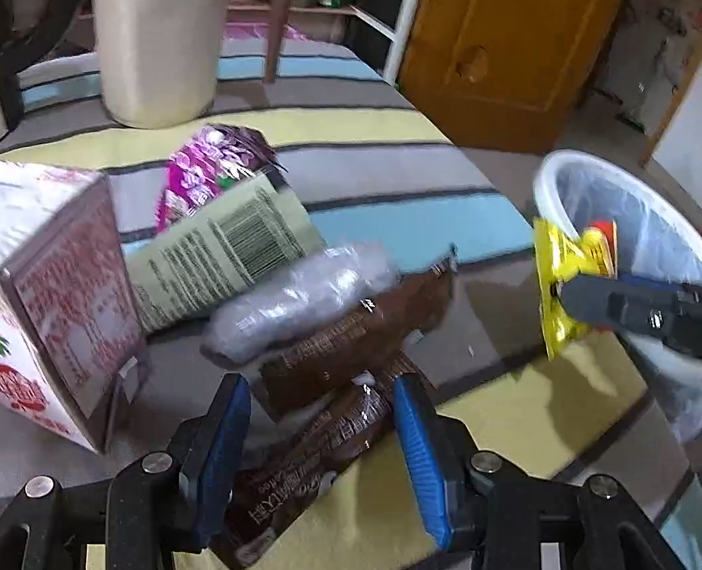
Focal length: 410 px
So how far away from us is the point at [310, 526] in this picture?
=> I'd say 10.4 centimetres.
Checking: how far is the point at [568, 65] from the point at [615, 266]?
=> My estimate is 149.9 centimetres.
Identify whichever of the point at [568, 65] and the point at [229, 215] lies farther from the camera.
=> The farther one is the point at [568, 65].
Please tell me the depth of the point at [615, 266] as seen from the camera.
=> Depth: 14.9 centimetres.
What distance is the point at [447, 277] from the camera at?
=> Close to 15.1 centimetres.
